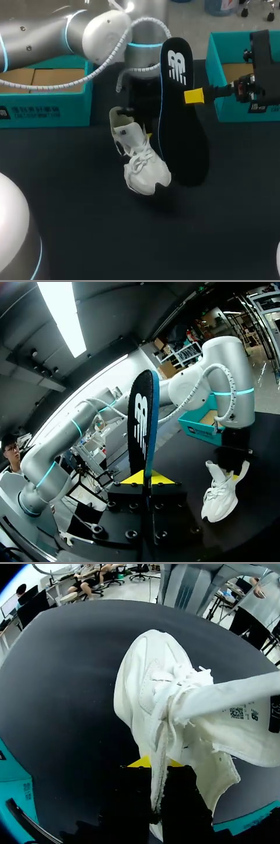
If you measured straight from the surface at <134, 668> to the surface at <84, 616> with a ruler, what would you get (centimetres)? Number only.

41.2

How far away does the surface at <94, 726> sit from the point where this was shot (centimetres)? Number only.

21.5

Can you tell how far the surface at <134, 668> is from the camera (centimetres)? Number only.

12.1

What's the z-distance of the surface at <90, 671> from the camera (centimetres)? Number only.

25.2

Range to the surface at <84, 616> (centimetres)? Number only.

33.5

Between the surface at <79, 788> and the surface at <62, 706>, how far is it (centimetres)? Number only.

17.0

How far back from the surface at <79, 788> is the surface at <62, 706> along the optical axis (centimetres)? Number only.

5.3

